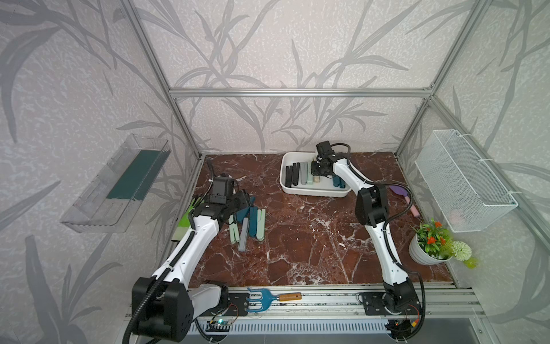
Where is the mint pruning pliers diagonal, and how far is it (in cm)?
(311, 179), 107.6 cm
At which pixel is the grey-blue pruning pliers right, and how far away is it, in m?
(304, 166), 1.137 m
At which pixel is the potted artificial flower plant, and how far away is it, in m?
(431, 244), 0.742 m
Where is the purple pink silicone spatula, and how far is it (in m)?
(398, 190), 1.048 m
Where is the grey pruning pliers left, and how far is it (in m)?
(242, 244), 0.865 m
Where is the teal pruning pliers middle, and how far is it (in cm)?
(253, 210), 96.9 cm
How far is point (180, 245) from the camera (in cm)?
48.1
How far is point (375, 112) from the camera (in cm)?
106.9
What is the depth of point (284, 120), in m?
1.102
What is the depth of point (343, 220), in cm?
96.6
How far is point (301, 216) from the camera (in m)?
0.981
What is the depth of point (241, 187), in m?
1.088
